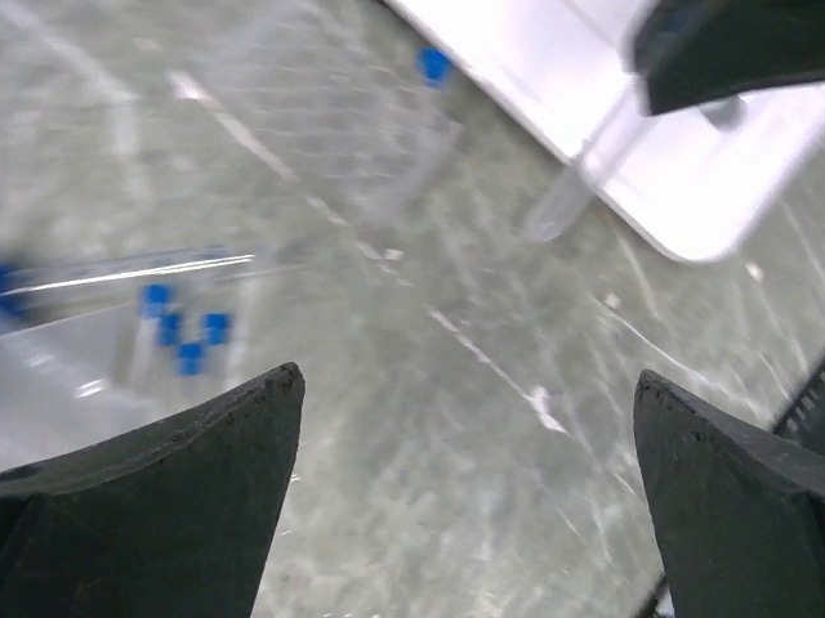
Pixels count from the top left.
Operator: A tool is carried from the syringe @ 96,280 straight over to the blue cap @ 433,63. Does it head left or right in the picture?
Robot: Right
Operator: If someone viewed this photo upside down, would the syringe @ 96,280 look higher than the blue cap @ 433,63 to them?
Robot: Yes
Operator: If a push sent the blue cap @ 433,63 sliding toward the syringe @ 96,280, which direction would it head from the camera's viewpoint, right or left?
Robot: Left
